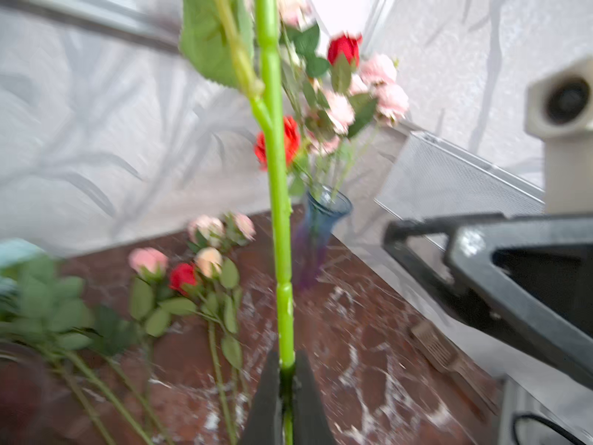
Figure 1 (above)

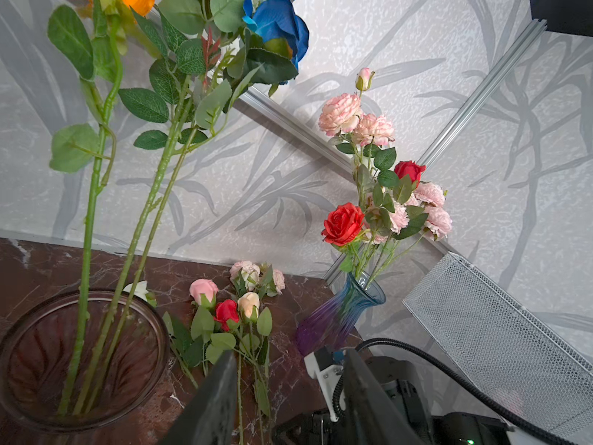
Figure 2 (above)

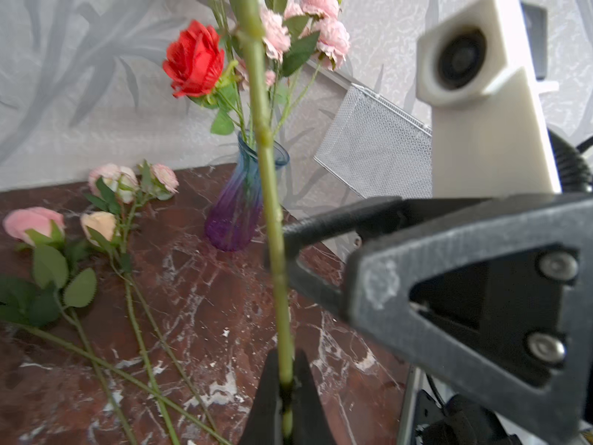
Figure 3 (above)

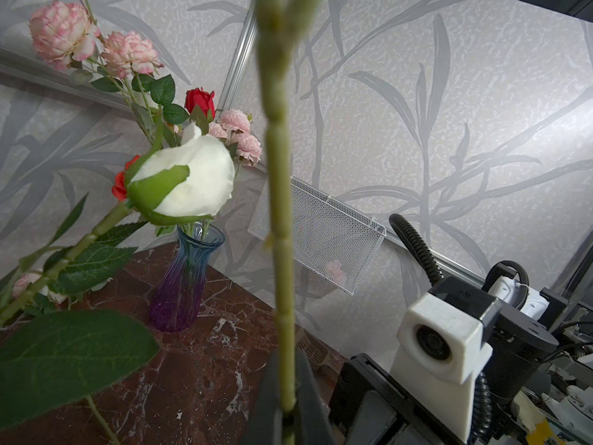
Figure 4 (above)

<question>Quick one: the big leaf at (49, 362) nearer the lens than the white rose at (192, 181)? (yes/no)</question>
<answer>yes</answer>
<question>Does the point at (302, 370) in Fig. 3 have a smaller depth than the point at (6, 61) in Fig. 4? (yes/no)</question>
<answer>yes</answer>
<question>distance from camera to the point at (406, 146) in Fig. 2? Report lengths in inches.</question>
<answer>30.5</answer>
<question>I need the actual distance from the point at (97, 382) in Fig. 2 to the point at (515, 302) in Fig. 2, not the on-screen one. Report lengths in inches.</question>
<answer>30.9</answer>
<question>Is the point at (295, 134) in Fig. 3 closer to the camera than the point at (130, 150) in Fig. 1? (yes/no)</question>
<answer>no</answer>
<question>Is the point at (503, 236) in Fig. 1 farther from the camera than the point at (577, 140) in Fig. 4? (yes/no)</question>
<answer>no</answer>
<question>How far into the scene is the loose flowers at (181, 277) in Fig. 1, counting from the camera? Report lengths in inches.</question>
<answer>18.0</answer>
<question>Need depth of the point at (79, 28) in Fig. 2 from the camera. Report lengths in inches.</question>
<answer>6.0</answer>
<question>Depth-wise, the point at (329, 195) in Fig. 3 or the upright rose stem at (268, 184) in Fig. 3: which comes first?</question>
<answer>upright rose stem at (268, 184) in Fig. 3</answer>
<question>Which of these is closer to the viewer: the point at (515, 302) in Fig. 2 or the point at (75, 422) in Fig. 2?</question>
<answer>point at (75, 422) in Fig. 2</answer>
